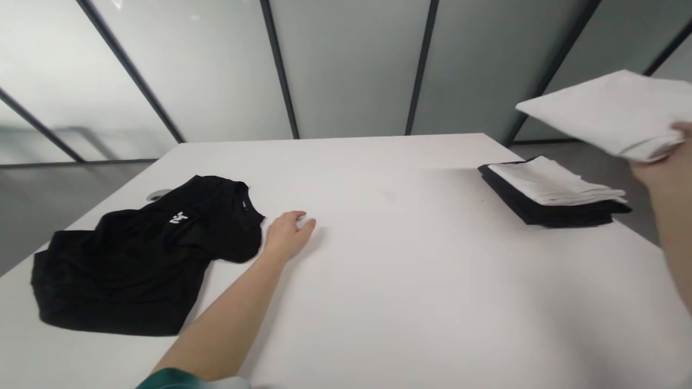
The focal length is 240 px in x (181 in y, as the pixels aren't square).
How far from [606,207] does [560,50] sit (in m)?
2.033

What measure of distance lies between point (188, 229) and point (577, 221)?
0.822 m

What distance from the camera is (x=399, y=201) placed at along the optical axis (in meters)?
0.577

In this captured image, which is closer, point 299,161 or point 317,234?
point 317,234

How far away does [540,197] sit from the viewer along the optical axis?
1.608 feet

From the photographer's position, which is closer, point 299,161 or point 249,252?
point 249,252

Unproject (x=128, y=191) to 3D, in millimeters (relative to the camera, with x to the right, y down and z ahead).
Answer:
(-595, -13, 651)

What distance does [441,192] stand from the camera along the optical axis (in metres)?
0.608

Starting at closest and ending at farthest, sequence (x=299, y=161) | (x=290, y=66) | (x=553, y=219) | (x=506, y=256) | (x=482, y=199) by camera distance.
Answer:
(x=506, y=256) < (x=553, y=219) < (x=482, y=199) < (x=299, y=161) < (x=290, y=66)

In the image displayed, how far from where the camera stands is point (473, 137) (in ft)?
3.034

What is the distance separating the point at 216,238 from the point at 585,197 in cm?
75.0

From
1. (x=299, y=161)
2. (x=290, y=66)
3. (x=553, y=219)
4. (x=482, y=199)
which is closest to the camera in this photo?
(x=553, y=219)

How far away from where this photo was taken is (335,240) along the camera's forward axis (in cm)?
47.1

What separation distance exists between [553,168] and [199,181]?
0.933 metres

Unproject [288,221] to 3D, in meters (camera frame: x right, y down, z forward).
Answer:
(-0.111, 0.067, 0.453)

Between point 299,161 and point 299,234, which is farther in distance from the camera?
point 299,161

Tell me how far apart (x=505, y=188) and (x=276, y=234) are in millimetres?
556

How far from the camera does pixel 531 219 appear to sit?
50.2 cm

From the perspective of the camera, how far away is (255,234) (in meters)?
0.503

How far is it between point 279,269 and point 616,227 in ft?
2.317

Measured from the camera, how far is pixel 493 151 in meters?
0.803

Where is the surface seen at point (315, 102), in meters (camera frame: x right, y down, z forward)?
(-0.242, -0.954, 1.829)

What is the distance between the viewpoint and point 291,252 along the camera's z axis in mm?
425
